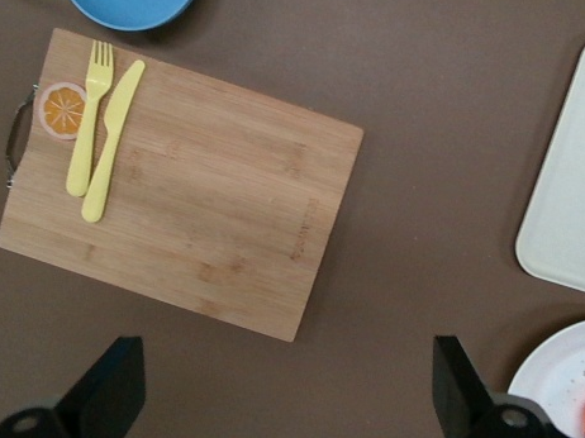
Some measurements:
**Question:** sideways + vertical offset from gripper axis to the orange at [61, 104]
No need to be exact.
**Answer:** 252mm left, then 90mm up

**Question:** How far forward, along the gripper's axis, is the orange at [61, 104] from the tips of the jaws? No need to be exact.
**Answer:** 338mm

